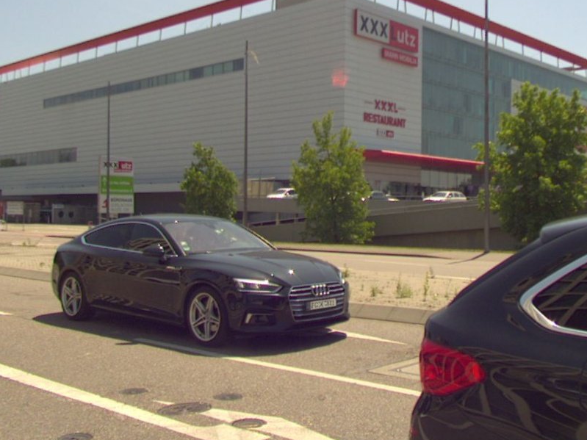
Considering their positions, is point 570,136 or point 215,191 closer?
point 570,136

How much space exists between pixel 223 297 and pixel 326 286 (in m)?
1.14

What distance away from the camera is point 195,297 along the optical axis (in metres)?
7.88

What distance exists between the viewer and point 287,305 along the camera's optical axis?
24.9ft

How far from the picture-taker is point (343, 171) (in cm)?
4178

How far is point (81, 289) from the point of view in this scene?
9.62m

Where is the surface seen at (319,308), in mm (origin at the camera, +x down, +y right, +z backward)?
(896, 278, -7693)

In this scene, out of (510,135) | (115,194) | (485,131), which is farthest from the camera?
(115,194)

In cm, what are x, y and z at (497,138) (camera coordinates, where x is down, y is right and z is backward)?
(-378, 973, -3466)

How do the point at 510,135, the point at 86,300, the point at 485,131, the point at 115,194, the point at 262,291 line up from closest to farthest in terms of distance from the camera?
the point at 262,291, the point at 86,300, the point at 485,131, the point at 510,135, the point at 115,194

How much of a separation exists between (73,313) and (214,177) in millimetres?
40753

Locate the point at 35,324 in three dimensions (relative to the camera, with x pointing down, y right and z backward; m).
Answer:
(1.32, -3.38, -9.74)

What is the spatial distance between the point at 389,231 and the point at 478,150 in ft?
30.8

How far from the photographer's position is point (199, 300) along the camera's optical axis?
7.84 metres

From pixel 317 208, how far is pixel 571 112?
628 inches

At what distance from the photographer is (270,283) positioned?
24.7 ft

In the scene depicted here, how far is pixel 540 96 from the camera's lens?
3375cm

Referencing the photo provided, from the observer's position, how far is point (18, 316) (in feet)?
33.4

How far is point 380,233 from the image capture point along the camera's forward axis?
44.2 meters

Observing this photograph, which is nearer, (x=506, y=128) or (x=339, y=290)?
(x=339, y=290)

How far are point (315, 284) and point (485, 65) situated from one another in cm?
2494

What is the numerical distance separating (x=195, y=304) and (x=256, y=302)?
2.71ft

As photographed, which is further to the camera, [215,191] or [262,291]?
[215,191]
